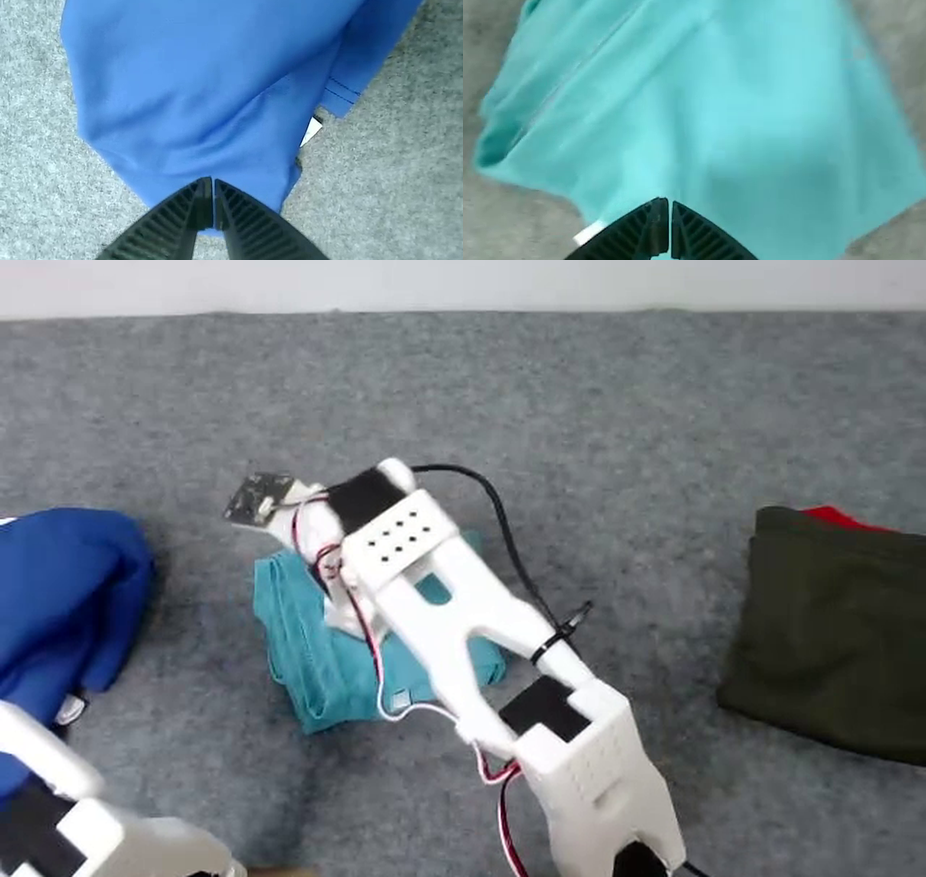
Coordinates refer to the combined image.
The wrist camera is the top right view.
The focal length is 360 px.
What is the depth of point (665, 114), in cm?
15.7
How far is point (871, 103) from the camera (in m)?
0.156
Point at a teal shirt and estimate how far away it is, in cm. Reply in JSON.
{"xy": [750, 94], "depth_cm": 15.3}
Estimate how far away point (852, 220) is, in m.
0.179
